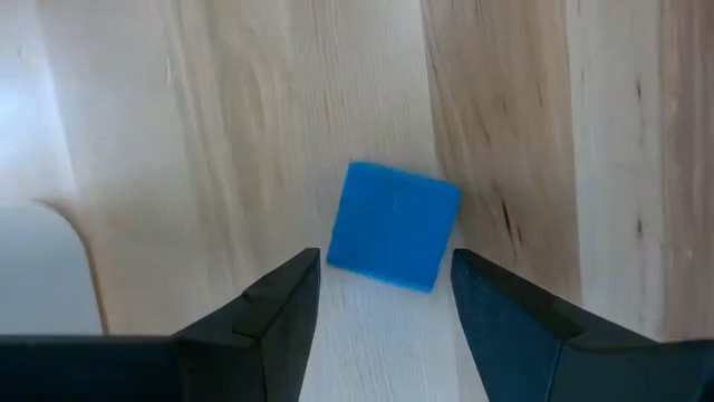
The estimated depth of the surface at (127, 328) from the camera is 14.3 cm.
In the real scene, the surface at (127, 328) and the surface at (634, 48) are separated by 20.6 cm, point to point.
Looking through the camera, the surface at (266, 220) is about 13.1 cm away.
